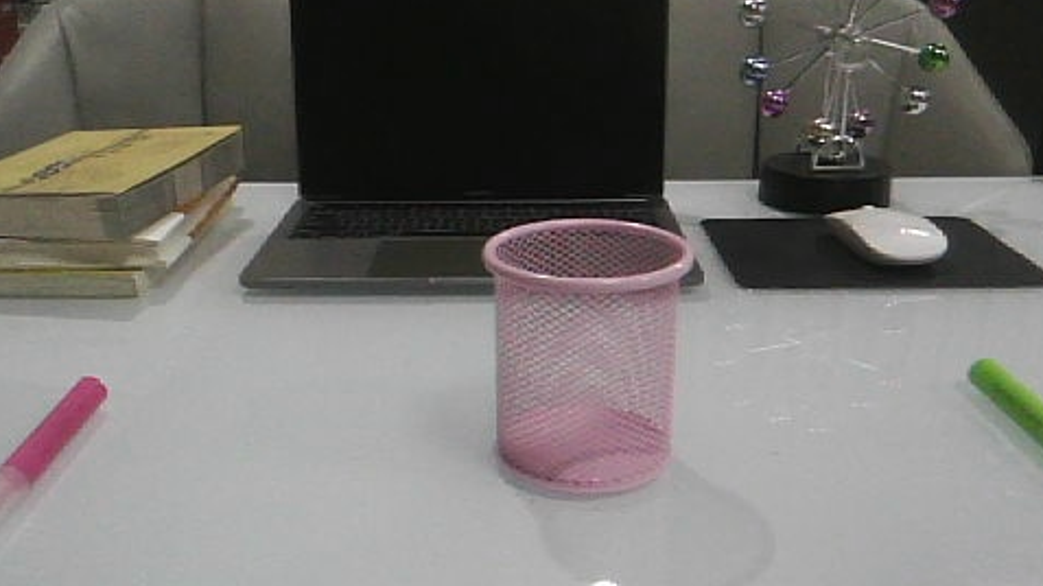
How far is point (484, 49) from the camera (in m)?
0.859
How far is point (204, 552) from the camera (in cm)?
42.9
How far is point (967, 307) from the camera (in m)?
0.679
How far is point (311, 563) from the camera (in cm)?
42.3
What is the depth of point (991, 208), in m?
0.893
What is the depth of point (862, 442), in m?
0.512
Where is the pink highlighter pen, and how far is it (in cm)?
(44, 449), 48.1 cm
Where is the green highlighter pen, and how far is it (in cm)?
(993, 381), 53.5 cm
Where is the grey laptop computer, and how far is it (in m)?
(455, 92), 0.869 m
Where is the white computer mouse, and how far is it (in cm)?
(888, 235), 73.3 cm
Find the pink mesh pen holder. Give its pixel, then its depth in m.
(587, 309), 0.427 m
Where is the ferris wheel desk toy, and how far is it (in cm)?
(829, 176), 86.8 cm
